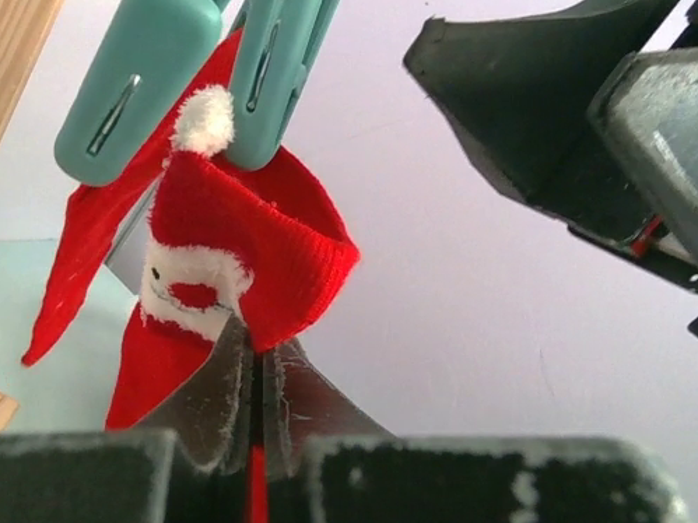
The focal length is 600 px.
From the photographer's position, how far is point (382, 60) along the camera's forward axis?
80.5cm

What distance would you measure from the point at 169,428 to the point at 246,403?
17mm

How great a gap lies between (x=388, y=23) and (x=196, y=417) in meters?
0.80

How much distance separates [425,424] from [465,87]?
69.1cm

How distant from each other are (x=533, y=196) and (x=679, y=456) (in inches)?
25.73

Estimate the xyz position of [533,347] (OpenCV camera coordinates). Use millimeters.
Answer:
(222, 105, 773)

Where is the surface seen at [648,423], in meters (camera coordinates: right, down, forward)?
(0.340, 0.186, 0.743)

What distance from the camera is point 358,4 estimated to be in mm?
809

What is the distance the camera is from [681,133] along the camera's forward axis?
124 millimetres

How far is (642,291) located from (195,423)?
2.451ft

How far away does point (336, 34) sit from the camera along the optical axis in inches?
32.22

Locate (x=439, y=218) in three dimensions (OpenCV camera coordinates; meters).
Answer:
(0.113, -0.055, 0.795)

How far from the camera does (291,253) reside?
4.25 inches

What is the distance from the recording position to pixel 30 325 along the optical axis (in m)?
0.64

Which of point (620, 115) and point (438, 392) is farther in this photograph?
point (438, 392)

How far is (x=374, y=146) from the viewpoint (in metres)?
0.81

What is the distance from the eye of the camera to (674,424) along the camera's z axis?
28.98 inches

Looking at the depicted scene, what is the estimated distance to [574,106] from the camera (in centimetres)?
20.5

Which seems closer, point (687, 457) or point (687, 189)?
point (687, 189)

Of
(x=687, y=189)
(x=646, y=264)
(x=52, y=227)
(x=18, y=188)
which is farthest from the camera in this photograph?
(x=52, y=227)

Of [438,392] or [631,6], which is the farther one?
[438,392]

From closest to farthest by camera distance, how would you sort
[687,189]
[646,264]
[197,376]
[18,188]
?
[197,376], [687,189], [646,264], [18,188]

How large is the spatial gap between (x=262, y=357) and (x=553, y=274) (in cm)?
70.0
